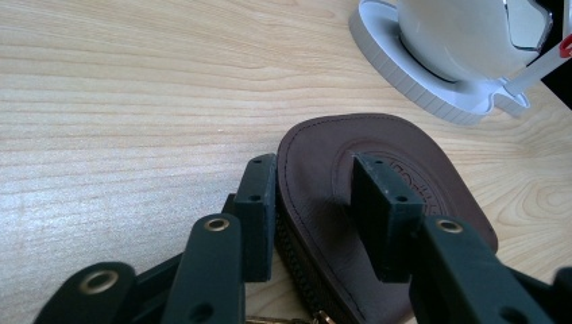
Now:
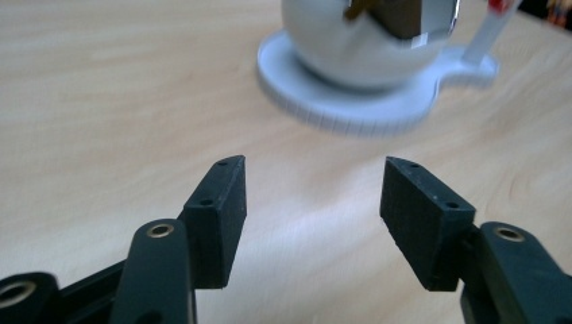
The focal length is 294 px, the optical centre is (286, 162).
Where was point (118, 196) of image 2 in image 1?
[244, 76]
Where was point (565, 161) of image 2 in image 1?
[569, 191]
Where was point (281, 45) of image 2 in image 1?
[376, 10]
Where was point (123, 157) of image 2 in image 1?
[244, 44]
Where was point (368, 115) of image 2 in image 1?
[446, 97]
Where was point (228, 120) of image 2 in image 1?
[330, 54]
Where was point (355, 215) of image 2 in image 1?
hidden
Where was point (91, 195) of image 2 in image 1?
[220, 65]
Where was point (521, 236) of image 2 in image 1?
on the gripper
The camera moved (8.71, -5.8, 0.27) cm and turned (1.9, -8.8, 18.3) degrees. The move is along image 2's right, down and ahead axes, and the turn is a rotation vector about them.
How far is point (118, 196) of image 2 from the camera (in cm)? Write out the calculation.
Match in image 1: (244, 76)
Lens distortion: small
Corrected for the turn = (244, 76) rotated by (-1.9, 8.8, -18.3) degrees = (266, 98)
Shift in x = 266 − 118 = 148 px
Pixels from centre = 266 − 286 = -20 px
Depth = (focal length × move right − pixels from centre × move ahead) / shift = (294 × 8.71 − (-20) × 0.27) / 148 = (2560.74 − (-5.4)) / 148 = 2566.14 / 148 = 17.3 cm
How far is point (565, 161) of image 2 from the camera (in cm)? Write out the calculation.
Match in image 1: (569, 191)
Lens distortion: small
Corrected for the turn = (569, 191) rotated by (-1.9, 8.8, -18.3) degrees = (666, 92)
Shift in x = 666 − 565 = 101 px
Pixels from centre = 666 − 286 = 380 px
Depth = (focal length × move right − pixels from centre × move ahead) / shift = (294 × 8.71 − 380 × 0.27) / 101 = (2560.74 − 102.6) / 101 = 2458.14 / 101 = 24.3 cm
